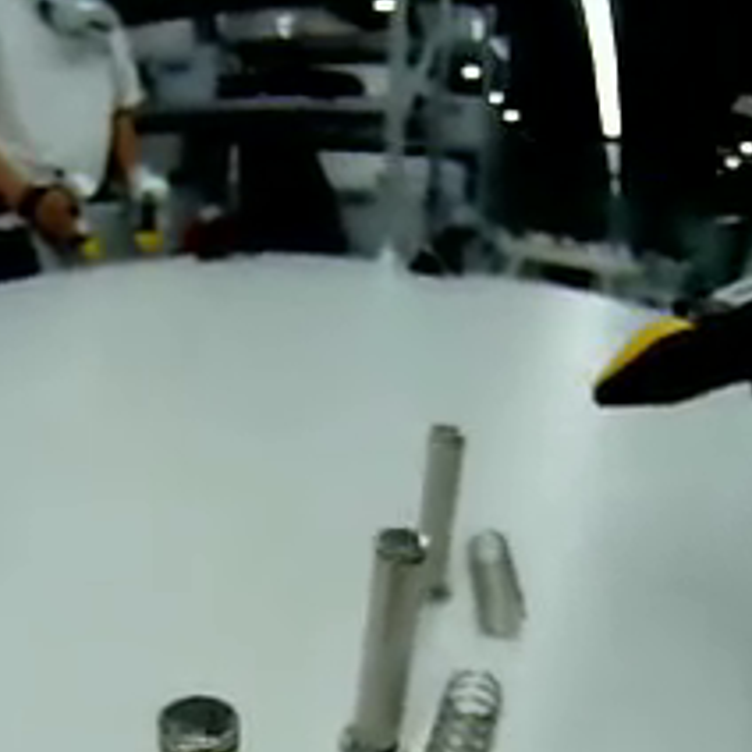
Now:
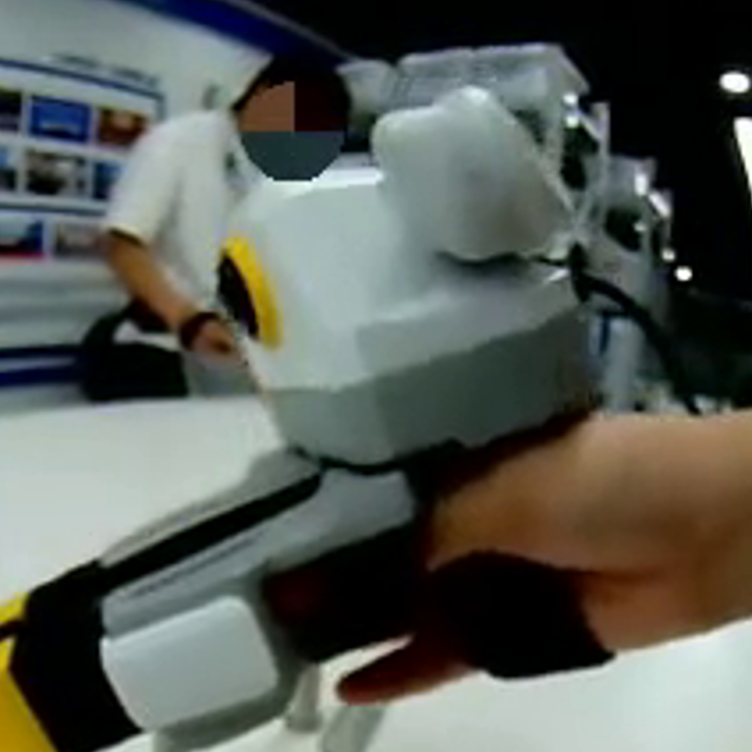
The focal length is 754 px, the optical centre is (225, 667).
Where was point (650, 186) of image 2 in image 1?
[489, 32]
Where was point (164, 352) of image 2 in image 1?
[3, 233]
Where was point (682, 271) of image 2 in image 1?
[510, 112]
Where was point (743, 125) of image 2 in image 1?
out of view
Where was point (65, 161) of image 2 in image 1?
out of view
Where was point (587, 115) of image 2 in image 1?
out of view
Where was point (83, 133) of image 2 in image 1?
out of view
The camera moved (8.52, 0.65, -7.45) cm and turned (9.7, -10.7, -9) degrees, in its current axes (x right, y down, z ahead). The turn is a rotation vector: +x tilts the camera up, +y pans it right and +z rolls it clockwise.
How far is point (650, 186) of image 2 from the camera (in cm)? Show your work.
Same point in image 1: (489, 32)
Lens distortion: too large to triangulate
Depth ~ 267.3 cm
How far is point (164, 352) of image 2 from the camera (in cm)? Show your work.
Same point in image 1: (3, 233)
Lens distortion: too large to triangulate
Depth ~ 155.4 cm
